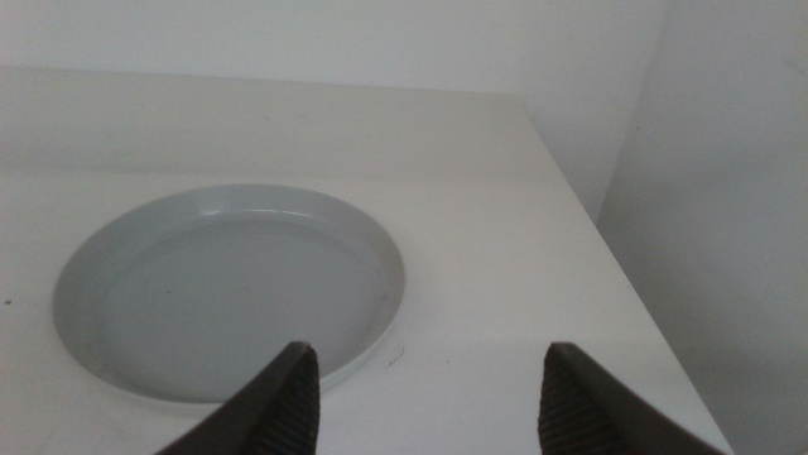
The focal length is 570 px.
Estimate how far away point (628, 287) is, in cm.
36.7
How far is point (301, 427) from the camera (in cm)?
9.9
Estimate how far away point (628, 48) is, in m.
0.62
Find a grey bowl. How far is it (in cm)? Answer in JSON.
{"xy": [229, 285], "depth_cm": 33.9}
